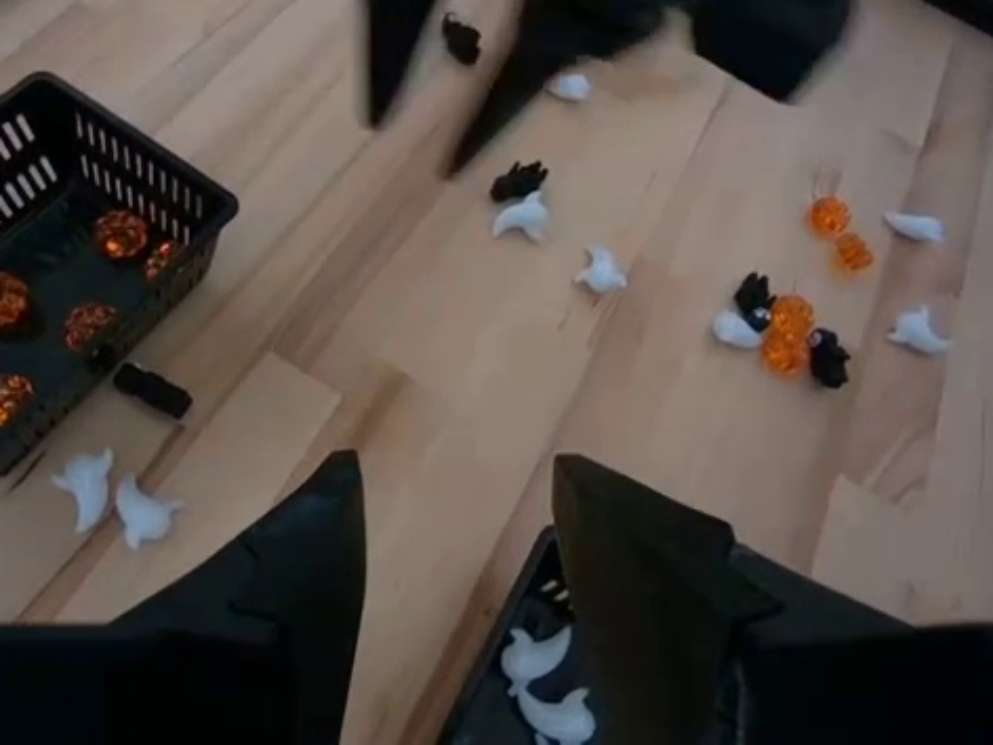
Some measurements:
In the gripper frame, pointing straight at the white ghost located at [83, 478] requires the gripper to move down.
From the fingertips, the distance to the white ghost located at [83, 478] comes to 221 mm.
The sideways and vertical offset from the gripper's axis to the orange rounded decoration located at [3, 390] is 182 mm to the left and 48 mm down.
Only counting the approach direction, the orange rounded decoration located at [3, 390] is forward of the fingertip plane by 166 mm.
